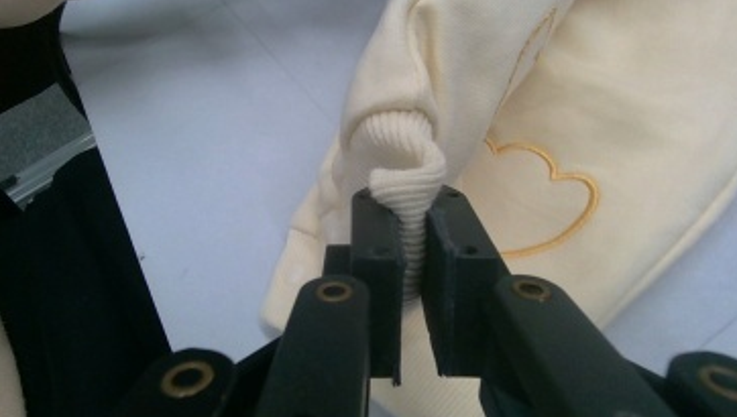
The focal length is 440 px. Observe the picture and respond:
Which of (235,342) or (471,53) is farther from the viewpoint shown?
(235,342)

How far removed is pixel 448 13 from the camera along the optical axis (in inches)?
4.68

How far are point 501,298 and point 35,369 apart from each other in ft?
0.951

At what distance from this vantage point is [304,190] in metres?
0.201

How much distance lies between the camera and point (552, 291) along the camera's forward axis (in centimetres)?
7.0

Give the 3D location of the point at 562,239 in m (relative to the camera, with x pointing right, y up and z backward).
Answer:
(0.071, -0.011, -0.163)

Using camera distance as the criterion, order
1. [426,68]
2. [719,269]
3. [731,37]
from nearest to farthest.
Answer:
[426,68] → [719,269] → [731,37]

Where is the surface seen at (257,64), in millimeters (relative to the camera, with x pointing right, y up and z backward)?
(-64, 84, -252)

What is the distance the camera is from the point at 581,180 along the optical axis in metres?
0.172

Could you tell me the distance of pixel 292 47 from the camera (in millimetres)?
254

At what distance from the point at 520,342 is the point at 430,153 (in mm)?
51

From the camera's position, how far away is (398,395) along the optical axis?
0.132m

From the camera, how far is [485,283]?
0.253 ft

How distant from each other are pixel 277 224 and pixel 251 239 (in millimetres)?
13

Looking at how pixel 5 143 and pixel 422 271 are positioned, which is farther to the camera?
pixel 5 143

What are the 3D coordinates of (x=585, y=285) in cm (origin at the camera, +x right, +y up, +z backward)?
(7.5, -2.7, -15.5)

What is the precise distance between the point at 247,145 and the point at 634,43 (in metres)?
0.186

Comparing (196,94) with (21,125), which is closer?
(196,94)

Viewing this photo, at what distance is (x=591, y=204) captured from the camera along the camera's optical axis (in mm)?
167

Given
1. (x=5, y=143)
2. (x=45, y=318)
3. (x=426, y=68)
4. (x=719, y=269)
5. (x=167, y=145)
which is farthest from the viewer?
(x=5, y=143)

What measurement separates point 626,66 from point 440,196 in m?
0.140

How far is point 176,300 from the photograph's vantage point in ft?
0.604

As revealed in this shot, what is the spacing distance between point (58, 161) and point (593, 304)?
139.1 centimetres
